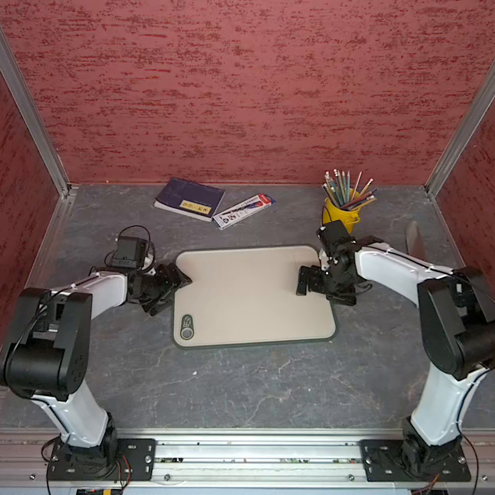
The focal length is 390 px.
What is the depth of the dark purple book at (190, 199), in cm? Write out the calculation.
Real size ≈ 18.9 cm
Endpoints: (161, 192), (219, 206)
Apparent size = sqrt((219 - 161)^2 + (206 - 192)^2) = 60 px
Distance from the camera = focal length * real size / apparent size = 390 * 18.9 / 60 = 122.8 cm
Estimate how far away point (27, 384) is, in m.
0.48
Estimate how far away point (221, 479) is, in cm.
74.6
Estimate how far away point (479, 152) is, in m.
1.05
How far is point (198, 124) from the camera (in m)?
1.09
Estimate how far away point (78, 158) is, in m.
1.19
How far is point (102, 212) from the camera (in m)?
1.17
